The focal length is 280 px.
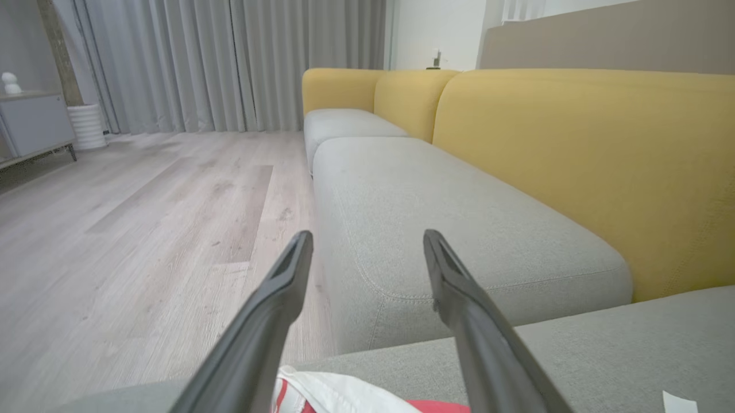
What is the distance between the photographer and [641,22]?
2.531ft

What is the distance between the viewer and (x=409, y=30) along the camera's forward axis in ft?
7.992

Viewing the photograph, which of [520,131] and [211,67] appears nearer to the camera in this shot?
[520,131]

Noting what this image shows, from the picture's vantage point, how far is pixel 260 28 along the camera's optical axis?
9.105 ft

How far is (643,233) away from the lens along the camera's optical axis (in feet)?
1.801

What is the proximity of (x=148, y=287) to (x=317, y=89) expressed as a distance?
2.048 m

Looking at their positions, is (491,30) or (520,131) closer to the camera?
(520,131)

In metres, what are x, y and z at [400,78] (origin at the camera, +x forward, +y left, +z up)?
(1.876, -0.223, 0.955)

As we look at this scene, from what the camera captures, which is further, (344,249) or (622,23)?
(622,23)

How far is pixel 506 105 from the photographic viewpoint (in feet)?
3.042

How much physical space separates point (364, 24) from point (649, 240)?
3.324m

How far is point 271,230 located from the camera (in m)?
1.235

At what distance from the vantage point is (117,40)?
8.224ft

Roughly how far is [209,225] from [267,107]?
2299 mm

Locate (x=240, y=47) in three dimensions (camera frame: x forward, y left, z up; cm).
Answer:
(280.2, 129.3, 175.8)

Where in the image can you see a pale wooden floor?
(143,201)

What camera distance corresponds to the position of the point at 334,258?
0.612 m

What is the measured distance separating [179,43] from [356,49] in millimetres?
1786
